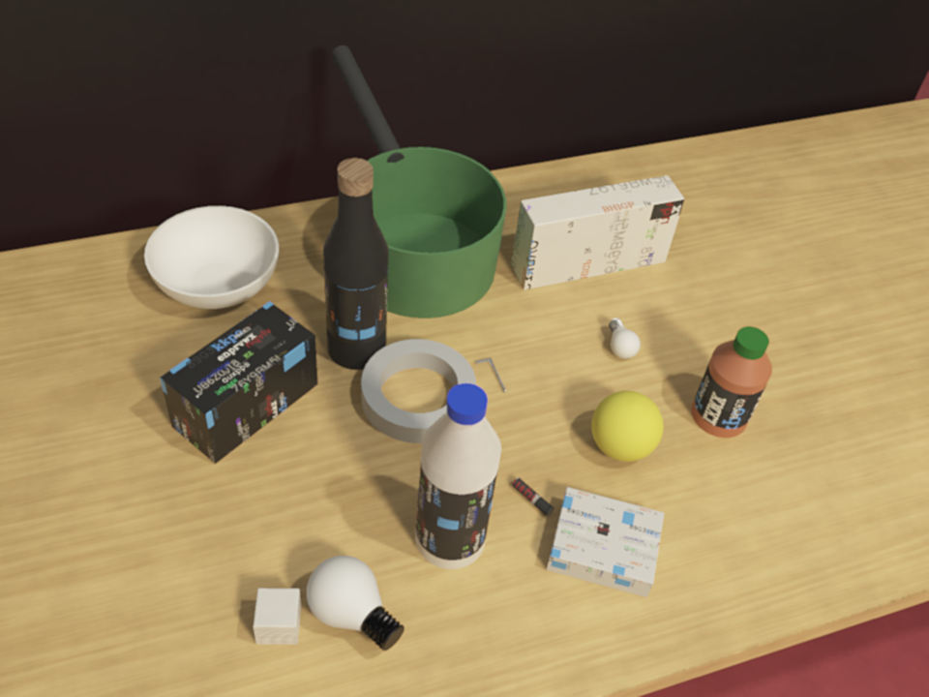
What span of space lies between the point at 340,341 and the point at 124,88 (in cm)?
46.5

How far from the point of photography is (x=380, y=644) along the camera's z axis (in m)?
0.792

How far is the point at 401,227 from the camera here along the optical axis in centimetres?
114.9

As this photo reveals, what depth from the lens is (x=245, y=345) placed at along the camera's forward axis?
0.924 meters

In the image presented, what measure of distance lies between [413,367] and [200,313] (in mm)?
231

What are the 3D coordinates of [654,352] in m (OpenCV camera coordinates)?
(0.200, 0.005, 1.057)

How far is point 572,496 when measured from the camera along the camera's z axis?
0.901 metres

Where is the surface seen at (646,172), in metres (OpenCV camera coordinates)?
(0.227, -0.219, 1.255)

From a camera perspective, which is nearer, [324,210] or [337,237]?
[337,237]

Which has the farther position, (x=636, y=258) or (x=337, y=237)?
(x=636, y=258)

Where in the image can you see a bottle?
(355, 272)

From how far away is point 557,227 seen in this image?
1046 millimetres

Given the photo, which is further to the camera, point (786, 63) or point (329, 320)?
point (786, 63)

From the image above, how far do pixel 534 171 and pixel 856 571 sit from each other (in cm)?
59.9

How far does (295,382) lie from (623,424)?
311 mm

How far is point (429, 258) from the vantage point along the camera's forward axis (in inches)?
39.21

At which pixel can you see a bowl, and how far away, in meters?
[212, 257], 1.094 meters

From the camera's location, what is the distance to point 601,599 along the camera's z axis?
0.865m

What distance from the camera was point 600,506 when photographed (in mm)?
896
